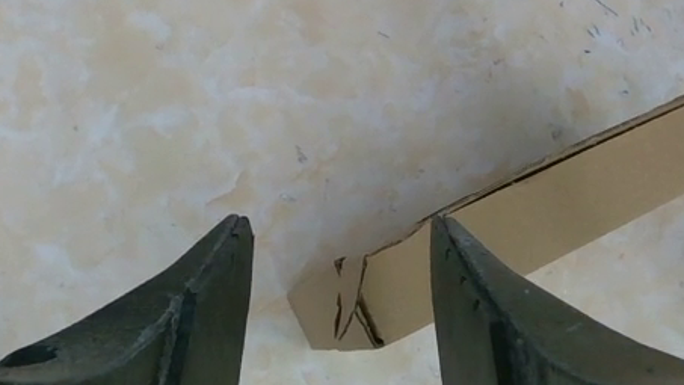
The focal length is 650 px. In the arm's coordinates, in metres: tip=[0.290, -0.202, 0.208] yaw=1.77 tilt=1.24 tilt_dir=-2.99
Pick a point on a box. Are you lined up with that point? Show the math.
Box: at (589, 187)
Spot straight below the gripper: (281, 324)
Offset right in the picture ≈ 0.098 m
Offset up in the picture ≈ 0.034 m
Picture right, in the arm's axes = (cos(yaw), sin(yaw)) = (cos(1.77), sin(1.77)) = (-0.198, 0.980)
Picture up, in the arm's axes = (-sin(yaw), cos(yaw)) = (-0.980, -0.198)
Move = offset right × picture right + offset up × picture up = 0.098 × (-0.198, 0.980) + 0.034 × (-0.980, -0.198) = (-0.053, 0.089) m
Goal = tip + move = (0.290, -0.202) + (-0.053, 0.089) = (0.237, -0.113) m
Distance to move = √((-0.053)² + 0.089²) = 0.104 m
Lined up (within 0.02 m)? 0.104 ≥ 0.02, so no
